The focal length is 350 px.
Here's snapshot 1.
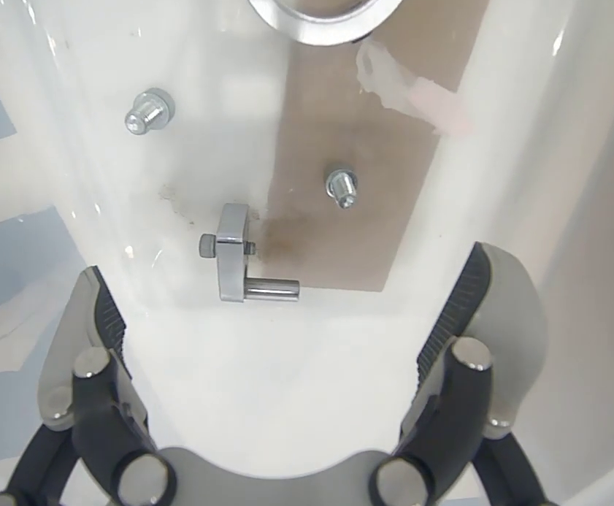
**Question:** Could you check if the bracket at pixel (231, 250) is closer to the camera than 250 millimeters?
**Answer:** Yes.

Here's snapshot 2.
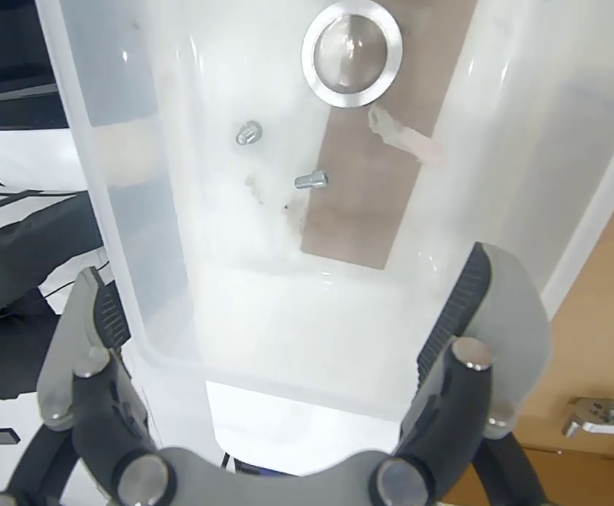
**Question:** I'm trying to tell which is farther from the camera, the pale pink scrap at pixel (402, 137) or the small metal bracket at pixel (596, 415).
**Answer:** The small metal bracket.

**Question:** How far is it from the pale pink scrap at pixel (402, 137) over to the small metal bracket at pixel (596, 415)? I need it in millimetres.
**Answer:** 276 millimeters.

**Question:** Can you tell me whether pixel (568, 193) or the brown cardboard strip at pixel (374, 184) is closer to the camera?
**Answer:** Pixel (568, 193).

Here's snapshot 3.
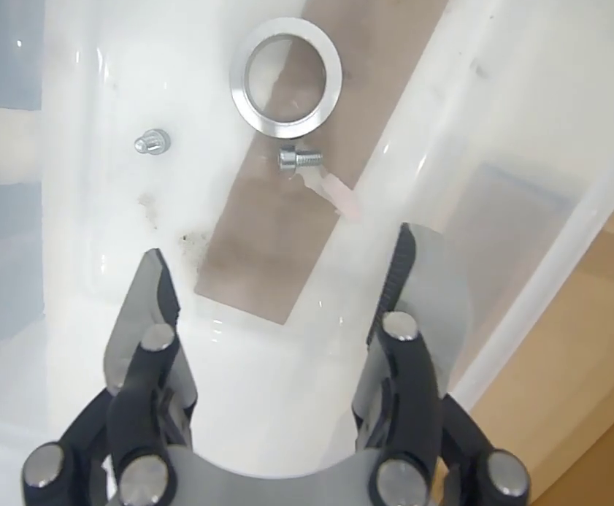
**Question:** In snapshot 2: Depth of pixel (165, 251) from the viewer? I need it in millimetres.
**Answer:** 273 millimeters.

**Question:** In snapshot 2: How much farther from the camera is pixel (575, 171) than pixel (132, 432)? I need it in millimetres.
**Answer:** 111 millimeters.

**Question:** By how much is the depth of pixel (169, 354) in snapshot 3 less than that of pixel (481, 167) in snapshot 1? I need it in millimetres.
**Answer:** 66 millimeters.

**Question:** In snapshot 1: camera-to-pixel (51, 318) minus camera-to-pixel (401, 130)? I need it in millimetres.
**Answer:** 38 millimeters.

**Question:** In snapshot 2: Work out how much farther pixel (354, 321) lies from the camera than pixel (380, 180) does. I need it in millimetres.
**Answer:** 70 millimeters.

